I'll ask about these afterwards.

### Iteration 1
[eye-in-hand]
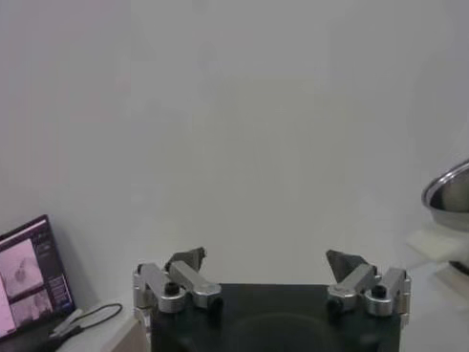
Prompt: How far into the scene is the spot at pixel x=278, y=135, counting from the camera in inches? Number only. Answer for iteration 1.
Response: 27.4

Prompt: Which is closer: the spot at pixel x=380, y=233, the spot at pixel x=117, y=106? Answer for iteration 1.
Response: spot at pixel x=380, y=233


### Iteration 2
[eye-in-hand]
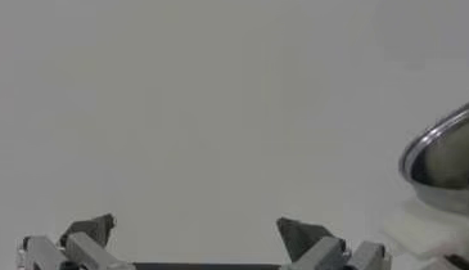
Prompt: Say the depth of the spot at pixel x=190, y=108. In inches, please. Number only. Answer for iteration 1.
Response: 28.8

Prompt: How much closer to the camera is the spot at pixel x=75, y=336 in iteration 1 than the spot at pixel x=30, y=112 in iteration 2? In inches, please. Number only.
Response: 4.0


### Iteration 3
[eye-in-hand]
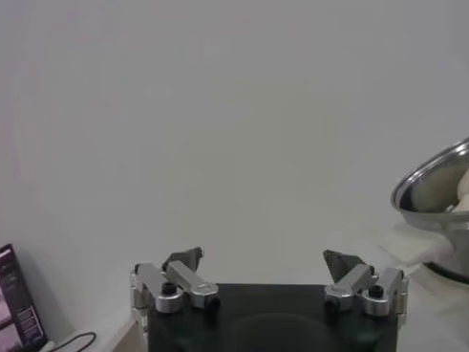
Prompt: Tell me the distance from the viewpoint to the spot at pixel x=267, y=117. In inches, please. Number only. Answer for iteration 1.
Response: 27.5

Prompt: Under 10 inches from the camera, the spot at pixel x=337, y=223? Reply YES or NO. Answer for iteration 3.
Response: NO

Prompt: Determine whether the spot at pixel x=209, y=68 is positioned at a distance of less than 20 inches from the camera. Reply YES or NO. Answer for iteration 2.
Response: NO

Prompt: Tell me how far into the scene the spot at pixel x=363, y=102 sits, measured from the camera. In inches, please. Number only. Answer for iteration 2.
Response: 27.5

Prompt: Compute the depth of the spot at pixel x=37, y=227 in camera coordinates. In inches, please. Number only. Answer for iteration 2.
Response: 28.3

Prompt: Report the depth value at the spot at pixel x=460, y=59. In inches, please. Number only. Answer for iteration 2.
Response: 27.0

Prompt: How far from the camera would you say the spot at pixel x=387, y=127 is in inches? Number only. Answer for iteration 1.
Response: 25.4

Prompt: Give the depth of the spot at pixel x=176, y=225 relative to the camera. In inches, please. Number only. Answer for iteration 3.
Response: 28.4

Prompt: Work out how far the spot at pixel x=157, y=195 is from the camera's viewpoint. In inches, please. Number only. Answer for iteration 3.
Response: 28.5

